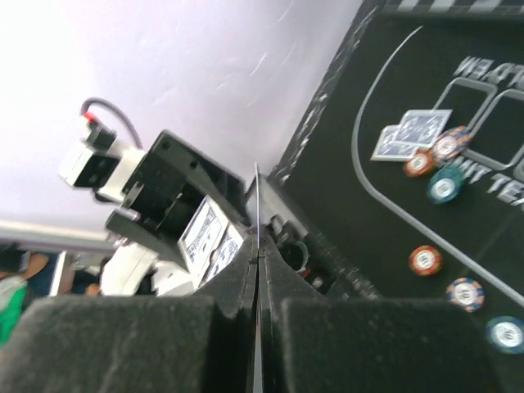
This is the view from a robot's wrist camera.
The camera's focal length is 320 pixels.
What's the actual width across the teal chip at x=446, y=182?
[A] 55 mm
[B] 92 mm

[A] 55 mm

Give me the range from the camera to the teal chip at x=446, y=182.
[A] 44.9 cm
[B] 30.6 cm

[A] 44.9 cm

